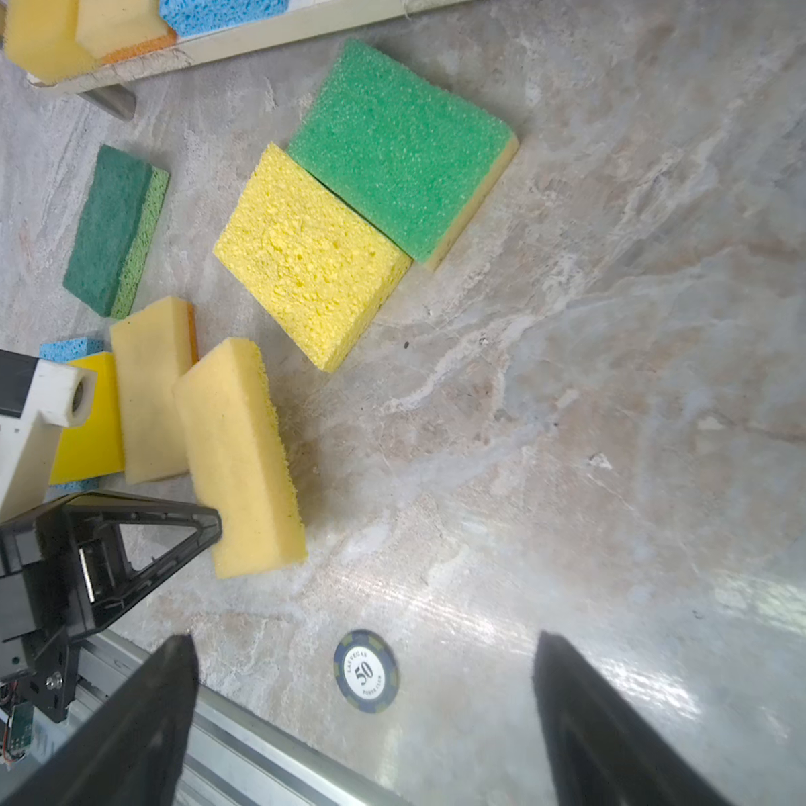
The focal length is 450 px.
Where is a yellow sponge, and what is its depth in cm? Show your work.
Location: (307, 256)
Opposite edges: (262, 305), (346, 205)
Apparent size = √((346 − 262)² + (305 − 205)²) = 131 px
True size ≈ 7.6 cm
Distance = focal length × true size / apparent size = 450 × 7.6 / 131 = 26.1 cm
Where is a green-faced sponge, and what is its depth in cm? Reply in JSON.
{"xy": [401, 146], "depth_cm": 23.6}
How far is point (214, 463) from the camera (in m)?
0.263
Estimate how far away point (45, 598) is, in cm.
21.6
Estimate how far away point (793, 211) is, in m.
0.174
